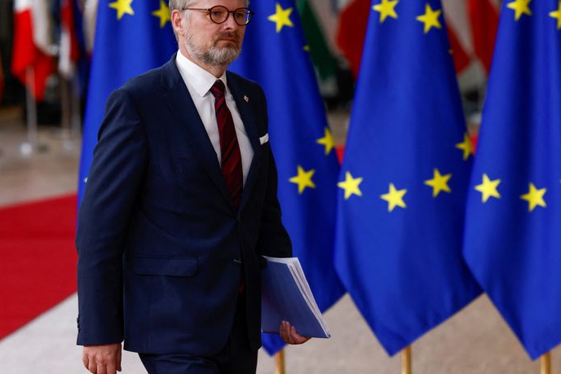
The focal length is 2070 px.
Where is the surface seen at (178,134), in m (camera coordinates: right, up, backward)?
(-0.23, 0.12, -4.73)

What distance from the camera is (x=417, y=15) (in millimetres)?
7422

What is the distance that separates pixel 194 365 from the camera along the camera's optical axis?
476 centimetres

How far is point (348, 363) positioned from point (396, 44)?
89.5 inches

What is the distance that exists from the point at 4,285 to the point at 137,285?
7.12m

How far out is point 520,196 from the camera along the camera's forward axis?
7.34m

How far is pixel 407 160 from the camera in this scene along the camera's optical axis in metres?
7.47

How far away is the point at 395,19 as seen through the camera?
24.5ft

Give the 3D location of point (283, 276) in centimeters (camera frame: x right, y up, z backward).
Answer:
(1, -22, -511)

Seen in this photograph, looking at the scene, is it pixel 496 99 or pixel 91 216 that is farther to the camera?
pixel 496 99

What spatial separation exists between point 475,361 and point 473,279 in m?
1.73

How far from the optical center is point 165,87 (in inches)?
190

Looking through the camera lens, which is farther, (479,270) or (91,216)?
(479,270)

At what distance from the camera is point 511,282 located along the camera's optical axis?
7391 millimetres

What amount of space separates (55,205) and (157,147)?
1277 cm

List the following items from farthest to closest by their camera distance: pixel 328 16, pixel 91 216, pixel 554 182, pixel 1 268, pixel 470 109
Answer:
pixel 470 109 > pixel 328 16 > pixel 1 268 > pixel 554 182 > pixel 91 216

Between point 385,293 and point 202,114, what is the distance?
280cm

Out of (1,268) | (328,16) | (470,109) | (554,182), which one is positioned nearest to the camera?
(554,182)

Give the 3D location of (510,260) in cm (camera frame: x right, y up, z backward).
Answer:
(82, -26, -738)

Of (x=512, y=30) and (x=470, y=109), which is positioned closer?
(x=512, y=30)

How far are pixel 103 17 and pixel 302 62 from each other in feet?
2.46

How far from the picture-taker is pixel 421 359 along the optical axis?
30.9ft

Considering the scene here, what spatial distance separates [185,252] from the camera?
474 centimetres
